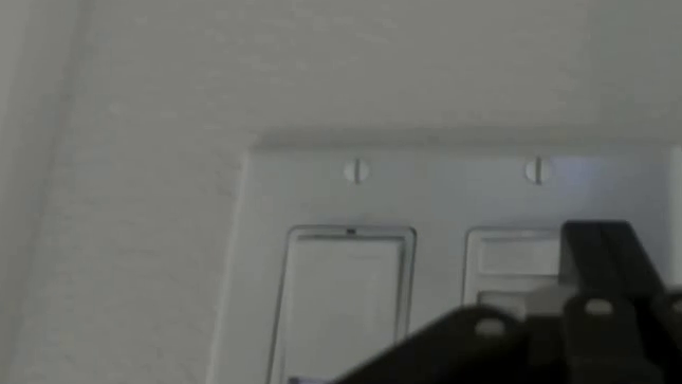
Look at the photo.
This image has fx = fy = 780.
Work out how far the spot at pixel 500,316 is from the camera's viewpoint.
The depth is 4.7 in.
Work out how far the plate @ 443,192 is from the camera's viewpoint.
The depth is 7.5 in.
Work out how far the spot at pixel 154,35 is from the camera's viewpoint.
The depth is 9.5 in.
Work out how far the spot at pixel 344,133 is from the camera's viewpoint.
The depth is 8.3 in.
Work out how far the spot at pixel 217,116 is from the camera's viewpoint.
The depth is 8.8 in.
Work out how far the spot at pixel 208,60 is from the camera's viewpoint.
The depth is 9.1 in.
